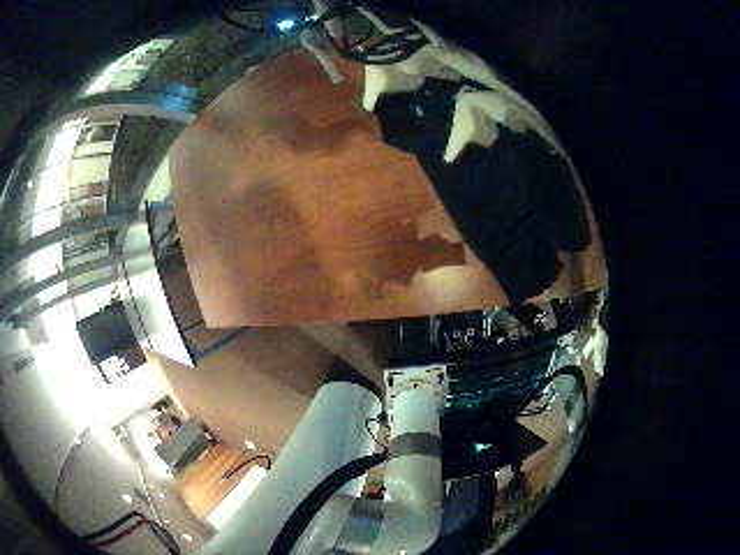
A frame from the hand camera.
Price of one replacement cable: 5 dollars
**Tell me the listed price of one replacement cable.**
5 dollars

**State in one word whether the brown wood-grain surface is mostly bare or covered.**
Bare

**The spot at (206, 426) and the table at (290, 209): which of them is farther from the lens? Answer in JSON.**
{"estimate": "spot at (206, 426)"}

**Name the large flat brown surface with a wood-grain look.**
A tabletop

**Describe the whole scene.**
A fisheye view shows an indoor workspace with a brown wood-grain tabletop and dark cloth-like material lying along one side of it. White tubular parts that look like a robot arm appear near the bottom, with cables and electronic equipment around them. Bright windows or lights line the left side.

